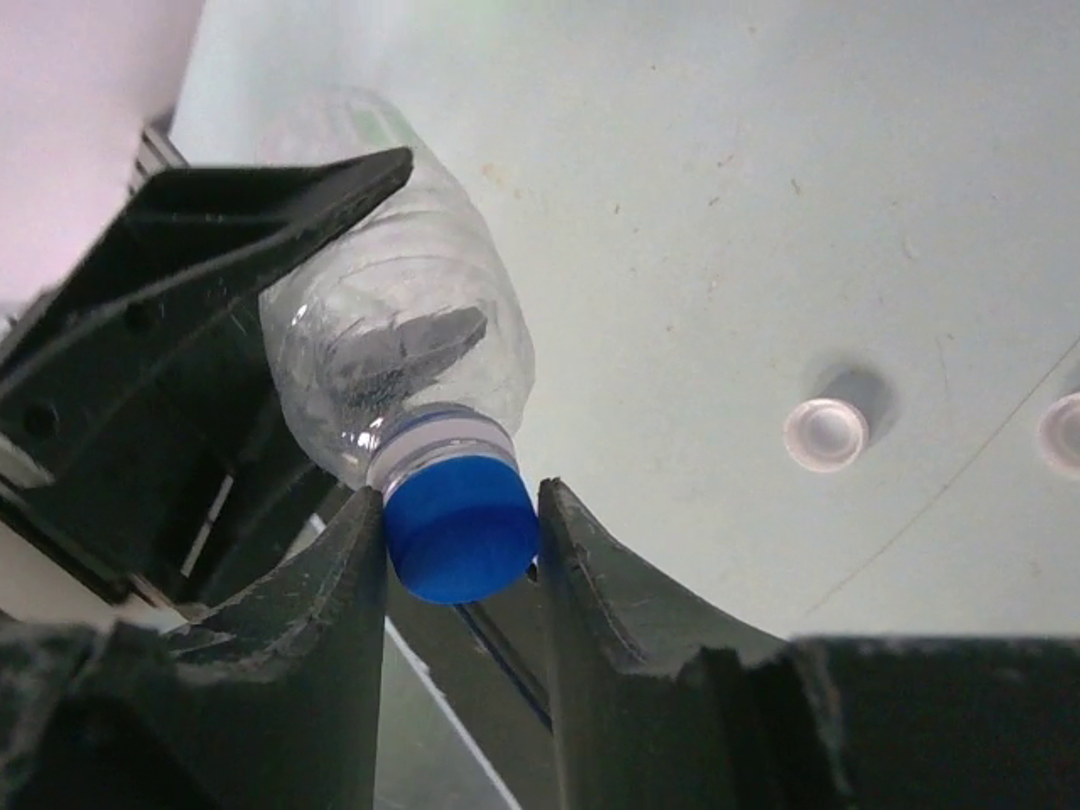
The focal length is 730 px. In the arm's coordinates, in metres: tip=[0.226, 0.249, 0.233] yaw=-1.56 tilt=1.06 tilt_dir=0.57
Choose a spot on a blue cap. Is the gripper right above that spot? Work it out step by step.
Blue cap: at (459, 515)
Going straight down, the gripper lands at: (829, 425)
Error right in the picture ≈ 0.014 m (measured in the arm's xy plane; from this camera angle, the point appears left of the landing spot)
Error up in the picture ≈ 0.000 m
Picture right, in the arm's axes = (cos(yaw), sin(yaw)) = (cos(-1.56), sin(-1.56)) = (0.011, -1.000)
Picture up, in the arm's axes = (-sin(yaw), cos(yaw)) = (1.000, 0.011)
Move = error right · picture right + error up · picture up = 0.014 · (0.011, -1.000) + 0.000 · (1.000, 0.011) = (0.000, -0.014) m
Goal = tip + move = (0.226, 0.249) + (0.000, -0.014) = (0.226, 0.235) m
Length of the move = √(0.000² + (-0.014)²) = 0.014 m
Lined up (within 0.02 m)? 0.014 < 0.02, so yes
